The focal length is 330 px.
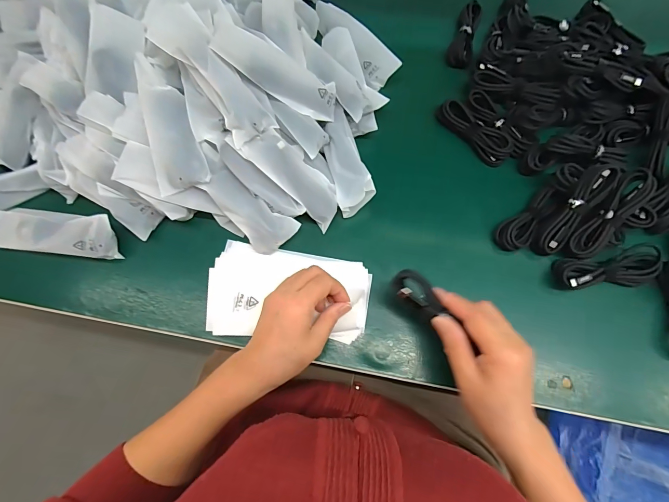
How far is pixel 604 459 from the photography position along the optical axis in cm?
77.9

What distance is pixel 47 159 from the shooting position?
1.291 feet

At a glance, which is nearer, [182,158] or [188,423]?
[188,423]

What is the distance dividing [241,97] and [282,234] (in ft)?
0.50

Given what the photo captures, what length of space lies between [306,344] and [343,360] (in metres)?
0.07

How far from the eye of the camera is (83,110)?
344 millimetres

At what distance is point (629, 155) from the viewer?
421 mm

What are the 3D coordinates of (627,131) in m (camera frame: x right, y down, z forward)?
(0.382, -0.156, 0.427)

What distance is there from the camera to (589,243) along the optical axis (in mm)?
373

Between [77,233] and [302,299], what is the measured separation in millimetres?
276

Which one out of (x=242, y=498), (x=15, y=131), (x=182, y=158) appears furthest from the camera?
(x=15, y=131)

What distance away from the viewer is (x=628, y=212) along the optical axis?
356 mm

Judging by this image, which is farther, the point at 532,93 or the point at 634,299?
the point at 532,93

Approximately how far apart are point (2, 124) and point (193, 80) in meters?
0.25

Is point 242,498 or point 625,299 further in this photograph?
point 625,299

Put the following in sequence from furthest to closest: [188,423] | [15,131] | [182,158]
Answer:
[15,131] > [182,158] > [188,423]

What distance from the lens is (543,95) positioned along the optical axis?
41.7 centimetres

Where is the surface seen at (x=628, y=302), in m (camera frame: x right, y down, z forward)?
(0.340, 0.060, 0.379)

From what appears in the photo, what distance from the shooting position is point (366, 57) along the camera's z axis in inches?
17.51

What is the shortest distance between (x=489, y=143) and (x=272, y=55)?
283 millimetres

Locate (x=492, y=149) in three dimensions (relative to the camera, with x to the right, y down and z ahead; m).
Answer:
(0.202, -0.130, 0.419)

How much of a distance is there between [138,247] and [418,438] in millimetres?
365

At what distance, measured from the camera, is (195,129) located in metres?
0.36
